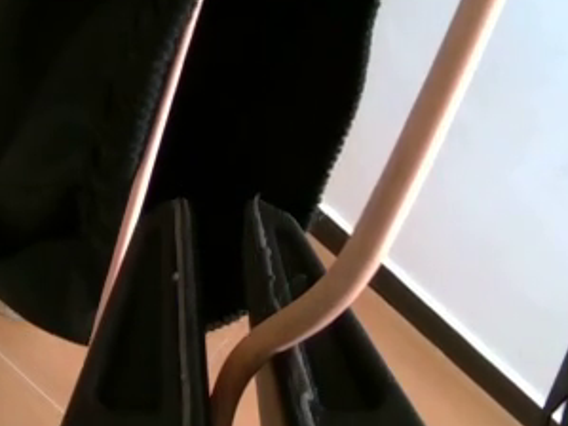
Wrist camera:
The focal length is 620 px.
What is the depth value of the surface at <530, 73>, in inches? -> ~47.6 inches
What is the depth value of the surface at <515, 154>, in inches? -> ~50.9 inches
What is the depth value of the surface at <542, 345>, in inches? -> ~58.0 inches
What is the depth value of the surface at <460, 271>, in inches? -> ~58.6 inches
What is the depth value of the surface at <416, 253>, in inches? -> ~60.0 inches
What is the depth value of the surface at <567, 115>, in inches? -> ~47.8 inches
